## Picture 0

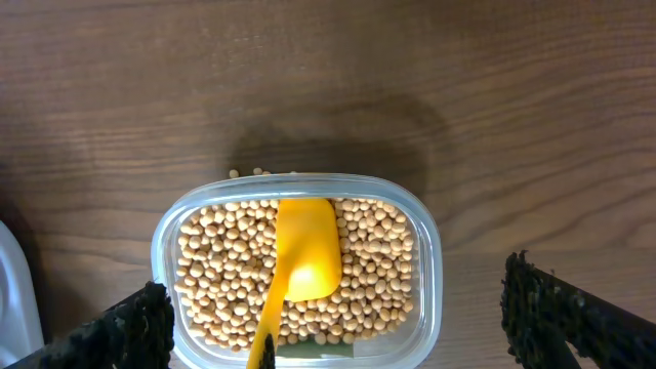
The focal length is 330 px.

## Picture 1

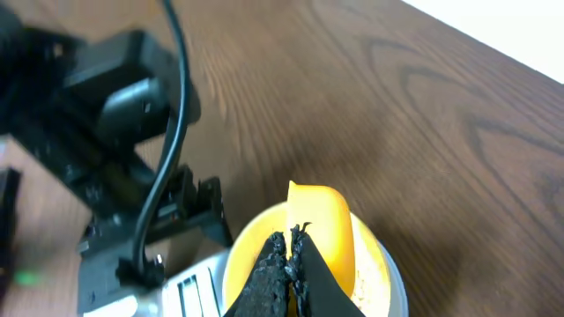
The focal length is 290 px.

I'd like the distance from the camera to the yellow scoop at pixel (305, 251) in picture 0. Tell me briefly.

Estimated at 18.0 centimeters.

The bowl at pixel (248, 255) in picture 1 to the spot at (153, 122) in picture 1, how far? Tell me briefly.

They're about 12.7 centimeters apart.

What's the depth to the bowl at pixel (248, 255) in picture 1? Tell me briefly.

23.5 centimeters from the camera.

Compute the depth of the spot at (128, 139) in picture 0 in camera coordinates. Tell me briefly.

Somewhere near 25.0 centimeters.

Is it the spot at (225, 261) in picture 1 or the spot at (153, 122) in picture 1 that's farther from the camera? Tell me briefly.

The spot at (225, 261) in picture 1, I'd say.

